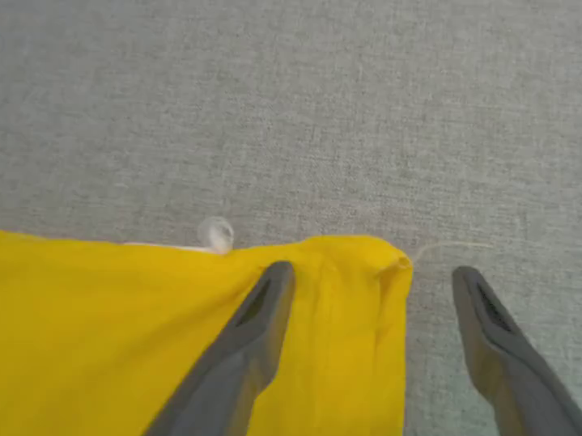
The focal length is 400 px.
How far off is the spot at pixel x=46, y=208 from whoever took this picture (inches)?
5.6 inches

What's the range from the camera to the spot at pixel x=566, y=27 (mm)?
136 millimetres

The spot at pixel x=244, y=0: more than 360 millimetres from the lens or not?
No

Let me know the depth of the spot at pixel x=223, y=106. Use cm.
14.5 centimetres

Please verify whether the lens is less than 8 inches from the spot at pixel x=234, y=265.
Yes

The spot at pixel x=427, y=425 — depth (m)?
0.098 metres

